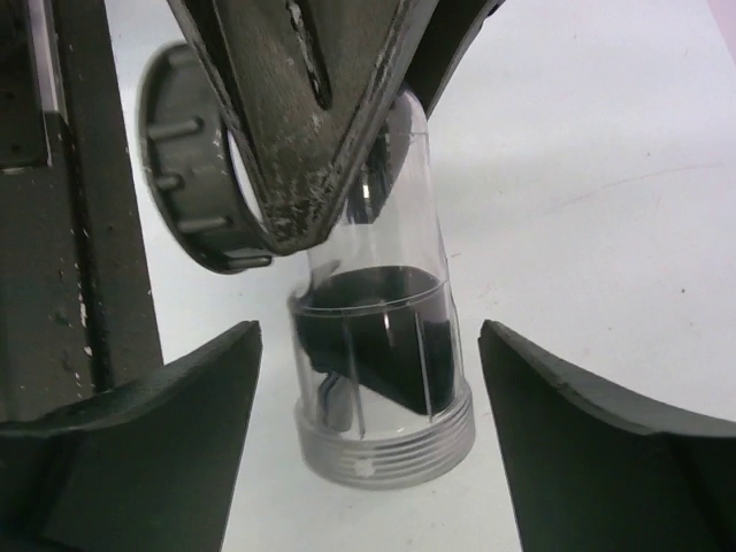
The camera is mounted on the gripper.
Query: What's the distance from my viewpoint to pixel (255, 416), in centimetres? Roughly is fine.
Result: Approx. 31 centimetres.
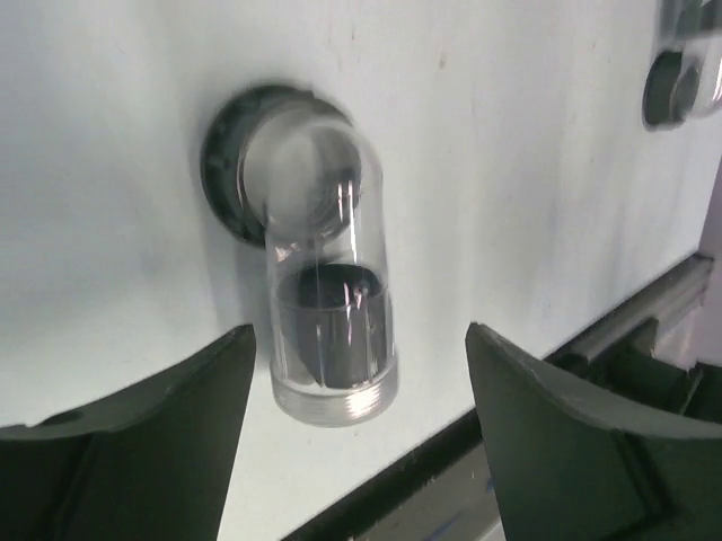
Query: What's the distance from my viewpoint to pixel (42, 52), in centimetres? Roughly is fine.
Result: Approx. 13 centimetres.
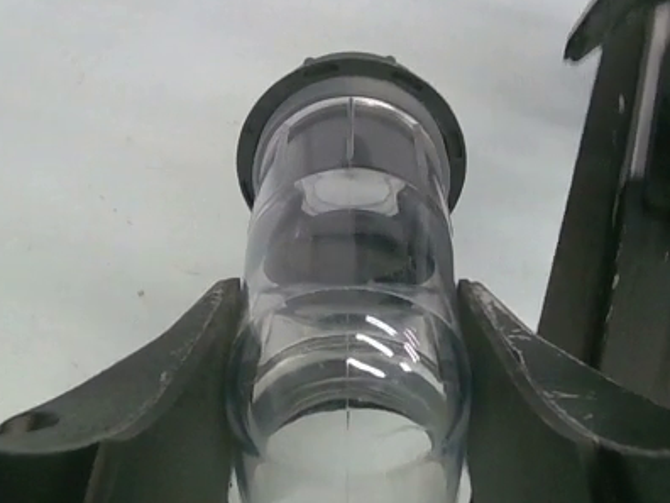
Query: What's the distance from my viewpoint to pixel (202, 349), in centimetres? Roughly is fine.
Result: Approx. 11 centimetres.
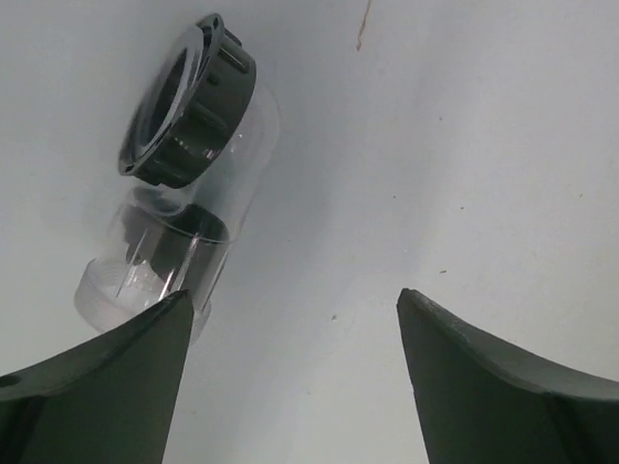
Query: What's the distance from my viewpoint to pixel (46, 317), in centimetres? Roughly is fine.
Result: Approx. 22 centimetres.
